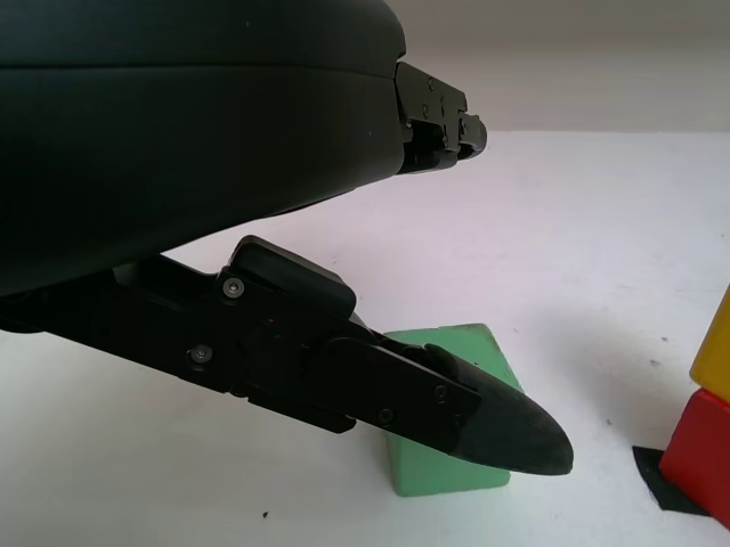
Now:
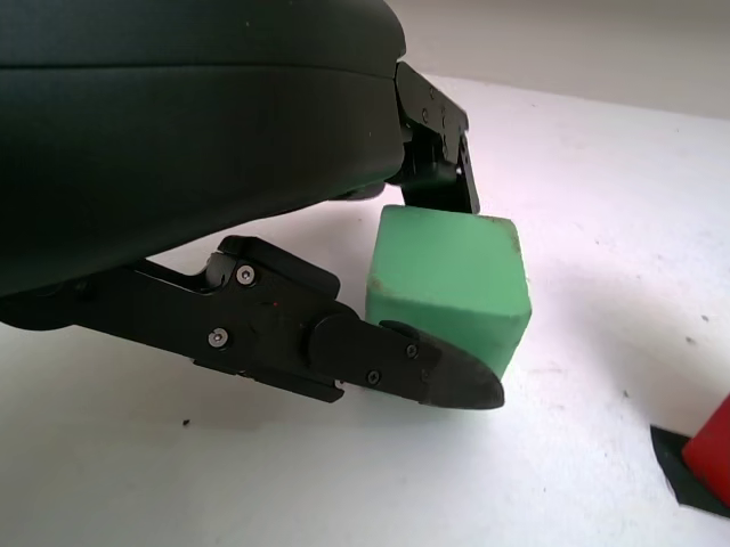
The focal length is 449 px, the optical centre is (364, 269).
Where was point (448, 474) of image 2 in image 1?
[478, 519]
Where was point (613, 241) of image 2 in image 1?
[579, 278]
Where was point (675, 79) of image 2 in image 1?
[610, 108]
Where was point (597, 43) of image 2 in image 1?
[537, 88]
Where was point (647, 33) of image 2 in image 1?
[577, 74]
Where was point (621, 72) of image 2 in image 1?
[562, 108]
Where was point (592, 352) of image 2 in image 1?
[576, 388]
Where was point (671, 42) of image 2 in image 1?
[599, 79]
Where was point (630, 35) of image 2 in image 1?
[563, 78]
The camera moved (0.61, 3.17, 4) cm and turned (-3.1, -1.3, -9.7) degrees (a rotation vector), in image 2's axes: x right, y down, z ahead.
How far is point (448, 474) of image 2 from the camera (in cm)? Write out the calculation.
Same point in image 1: (478, 519)
Lens distortion: small
With the camera's turn undone = (478, 519) rotated by (3.1, 1.3, 9.7) degrees = (445, 505)
Disparity in y = 505 − 474 = 31 px
Pixels from centre = 505 − 269 = 236 px
Depth = (focal length × move down − pixels from centre × move ahead) ÷ disparity = (449 × 3.17 − 236 × 4) ÷ 31 = (1423.33 − 944) ÷ 31 = 479.33 ÷ 31 = 15.5 cm
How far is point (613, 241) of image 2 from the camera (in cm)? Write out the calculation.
Same point in image 1: (579, 278)
Lens distortion: small
With the camera's turn undone = (579, 278) rotated by (3.1, 1.3, 9.7) degrees = (589, 291)
Disparity in y = 291 − 241 = 50 px
Pixels from centre = 291 − 269 = 22 px
Depth = (focal length × move down − pixels from centre × move ahead) ÷ disparity = (449 × 3.17 − 22 × 4) ÷ 50 = (1423.33 − 88) ÷ 50 = 1335.33 ÷ 50 = 26.7 cm
